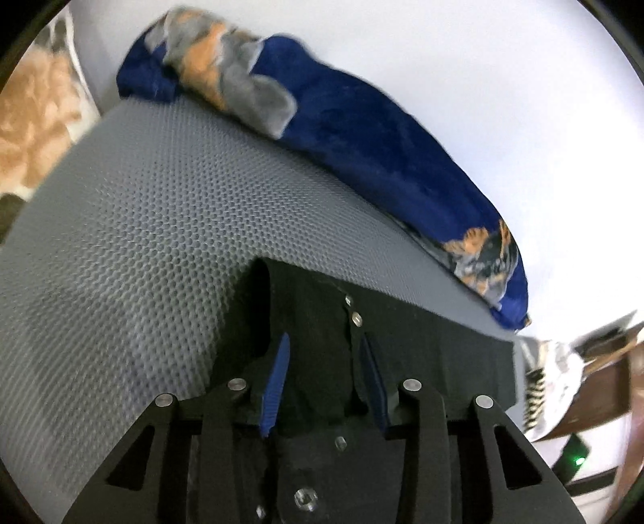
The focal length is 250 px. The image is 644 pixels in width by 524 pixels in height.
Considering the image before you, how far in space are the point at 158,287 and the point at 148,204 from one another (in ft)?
0.177

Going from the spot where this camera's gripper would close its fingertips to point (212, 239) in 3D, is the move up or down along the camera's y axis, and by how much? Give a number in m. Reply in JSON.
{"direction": "up", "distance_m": 0.055}

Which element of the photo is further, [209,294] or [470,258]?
[470,258]

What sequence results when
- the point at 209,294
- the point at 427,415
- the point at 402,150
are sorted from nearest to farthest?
the point at 427,415 < the point at 209,294 < the point at 402,150

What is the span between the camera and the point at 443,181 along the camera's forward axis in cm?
22.7

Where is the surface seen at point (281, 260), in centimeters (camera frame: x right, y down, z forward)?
(-2.9, -0.9, 17.0)

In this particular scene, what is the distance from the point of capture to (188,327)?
11.6 centimetres

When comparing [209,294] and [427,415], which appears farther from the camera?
[209,294]

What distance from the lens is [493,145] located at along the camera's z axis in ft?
0.839

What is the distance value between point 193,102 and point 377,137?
0.173 metres

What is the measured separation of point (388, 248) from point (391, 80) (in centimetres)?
20.2

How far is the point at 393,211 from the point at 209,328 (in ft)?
0.740

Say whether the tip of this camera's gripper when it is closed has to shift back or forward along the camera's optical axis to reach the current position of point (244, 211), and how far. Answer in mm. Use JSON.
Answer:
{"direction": "forward", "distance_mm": 34}

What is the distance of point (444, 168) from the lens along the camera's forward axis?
22.1 cm

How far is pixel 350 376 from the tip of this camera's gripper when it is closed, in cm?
4.1

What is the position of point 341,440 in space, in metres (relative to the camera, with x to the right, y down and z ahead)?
(0.011, 0.102, 0.127)

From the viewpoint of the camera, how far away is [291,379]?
12.6cm

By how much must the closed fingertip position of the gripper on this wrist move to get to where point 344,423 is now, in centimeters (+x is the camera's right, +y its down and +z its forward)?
(1.4, 5.8, 0.3)

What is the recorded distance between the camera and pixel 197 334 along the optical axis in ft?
0.385

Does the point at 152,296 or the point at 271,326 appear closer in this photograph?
the point at 152,296

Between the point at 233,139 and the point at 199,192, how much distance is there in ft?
0.226

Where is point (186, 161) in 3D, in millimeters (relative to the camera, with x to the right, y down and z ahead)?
(-98, -81, 147)

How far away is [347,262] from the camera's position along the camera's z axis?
21.1 cm

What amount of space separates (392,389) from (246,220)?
0.455ft

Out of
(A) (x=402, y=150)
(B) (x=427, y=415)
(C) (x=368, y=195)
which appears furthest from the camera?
(C) (x=368, y=195)

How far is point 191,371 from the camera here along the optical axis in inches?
4.27

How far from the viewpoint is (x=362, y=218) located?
0.250 meters
